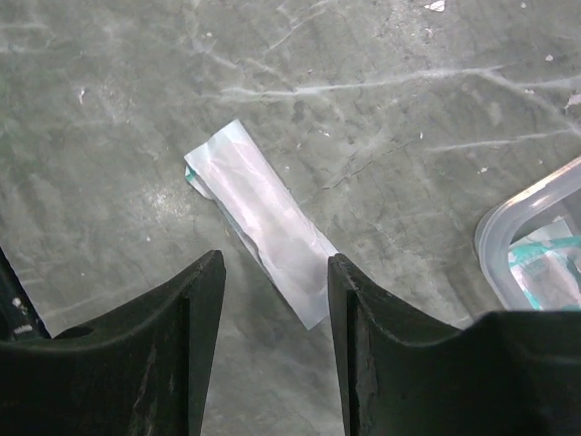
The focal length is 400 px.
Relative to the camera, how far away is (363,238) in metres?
0.168

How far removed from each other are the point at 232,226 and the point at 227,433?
0.099 metres

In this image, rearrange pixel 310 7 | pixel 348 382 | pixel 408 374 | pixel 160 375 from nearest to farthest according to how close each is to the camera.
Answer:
pixel 408 374
pixel 160 375
pixel 348 382
pixel 310 7

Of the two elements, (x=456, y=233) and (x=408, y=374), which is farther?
(x=456, y=233)

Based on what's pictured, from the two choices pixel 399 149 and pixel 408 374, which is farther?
pixel 399 149

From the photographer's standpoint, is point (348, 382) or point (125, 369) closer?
point (125, 369)

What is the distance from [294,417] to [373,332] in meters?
0.130

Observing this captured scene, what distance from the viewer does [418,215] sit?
0.544 feet

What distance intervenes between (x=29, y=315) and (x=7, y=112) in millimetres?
90

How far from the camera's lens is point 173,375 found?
0.088 metres

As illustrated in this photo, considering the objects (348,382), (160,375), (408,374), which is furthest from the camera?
(348,382)

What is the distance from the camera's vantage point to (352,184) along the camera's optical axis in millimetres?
165

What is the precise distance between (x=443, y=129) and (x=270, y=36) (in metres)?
0.079

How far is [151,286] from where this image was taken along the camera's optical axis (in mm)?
175

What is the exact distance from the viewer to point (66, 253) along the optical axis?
174 mm

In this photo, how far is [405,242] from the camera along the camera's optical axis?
168mm

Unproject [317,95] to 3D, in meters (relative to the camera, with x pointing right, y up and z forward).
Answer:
(0.011, 0.049, 0.159)

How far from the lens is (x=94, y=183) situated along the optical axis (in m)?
0.168

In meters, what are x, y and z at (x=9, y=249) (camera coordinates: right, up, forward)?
(-0.125, -0.014, 0.174)

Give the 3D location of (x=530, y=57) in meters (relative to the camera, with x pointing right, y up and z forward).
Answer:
(0.095, 0.064, 0.154)

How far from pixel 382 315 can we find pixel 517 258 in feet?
0.367

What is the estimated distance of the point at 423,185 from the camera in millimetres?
164
